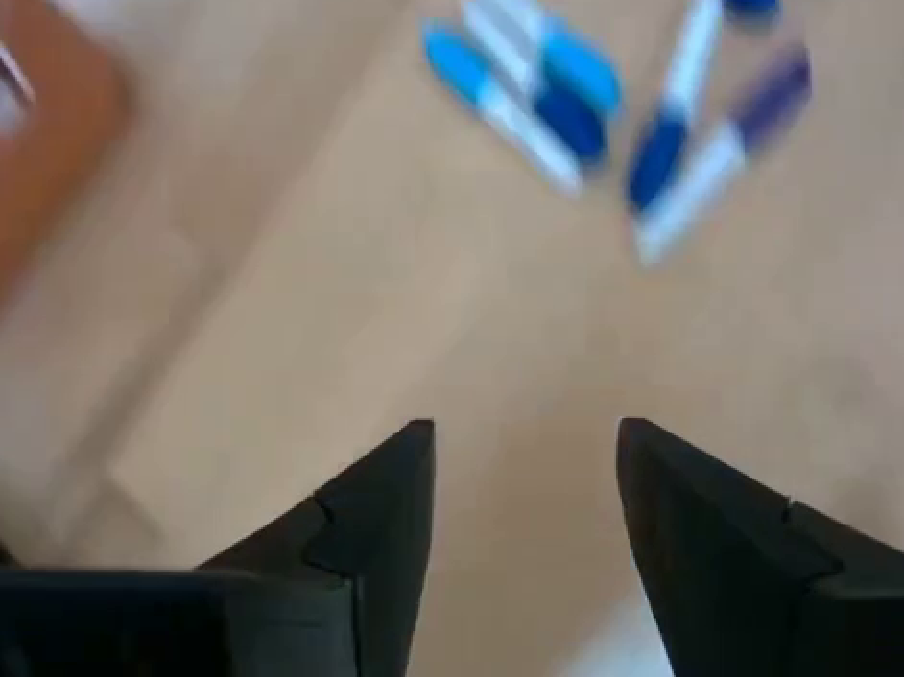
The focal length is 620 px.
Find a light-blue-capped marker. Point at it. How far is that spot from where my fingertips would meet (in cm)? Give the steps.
Where the fingertips would meet: at (508, 446), depth ≈ 11.0 cm
Light-blue-capped marker: at (459, 66), depth ≈ 23.9 cm
Forward = object depth − fingertip depth = 23.9 − 11.0 = 12.9 cm
Right of the fingertips ≈ -0.7 cm
Down from the fingertips ≈ -12.4 cm
Distance = √(forward² + right² + down²) = √(12.9² + (-0.7)² + (-12.4)²) = 17.9 cm
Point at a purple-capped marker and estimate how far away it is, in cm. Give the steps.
Location: (766, 110)
Edges: (641, 253), (809, 61)
Apparent span = √((809 − 641)² + (253 − 61)²) = 255 px
True span ≈ 9.0 cm
Distance = focal length × true span / apparent span = 620 × 9.0 / 255 = 21.9 cm
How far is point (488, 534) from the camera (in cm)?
22.7
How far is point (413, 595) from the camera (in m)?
0.085
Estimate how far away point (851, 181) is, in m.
0.213
